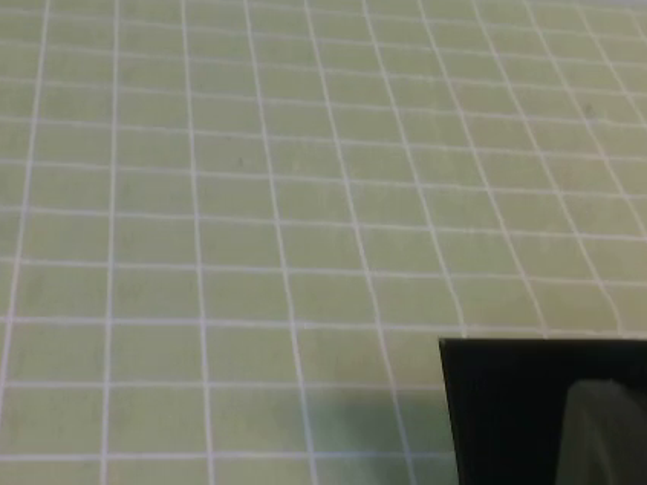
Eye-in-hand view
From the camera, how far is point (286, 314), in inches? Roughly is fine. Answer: The depth is 19 in.
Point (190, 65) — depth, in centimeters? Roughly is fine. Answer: 64 cm from the camera.
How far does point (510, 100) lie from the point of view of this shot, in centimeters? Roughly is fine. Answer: It's 68 cm away.
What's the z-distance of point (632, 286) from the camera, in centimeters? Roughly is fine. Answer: I'd estimate 56 cm.
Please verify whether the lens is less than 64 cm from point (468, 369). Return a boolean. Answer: true
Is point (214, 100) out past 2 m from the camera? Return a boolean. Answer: false
